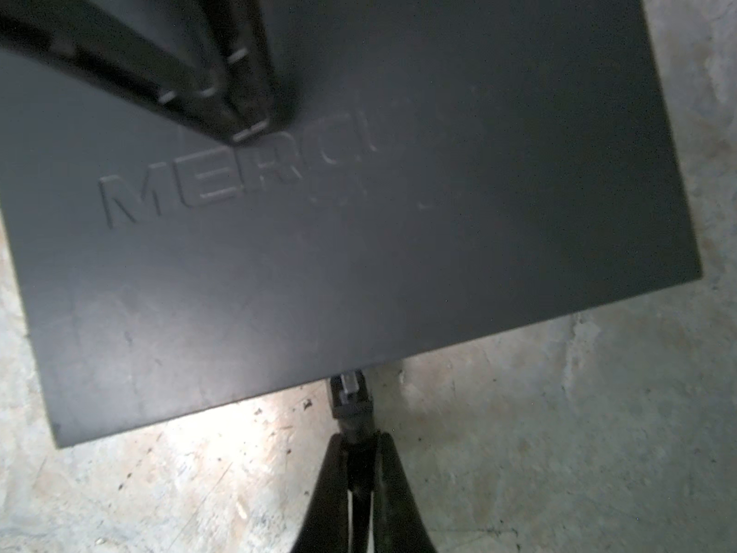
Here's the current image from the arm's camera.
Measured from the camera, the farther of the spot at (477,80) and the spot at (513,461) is the spot at (513,461).
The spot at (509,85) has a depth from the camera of 8.1 centimeters.
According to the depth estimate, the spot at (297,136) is 7.8 centimeters from the camera.
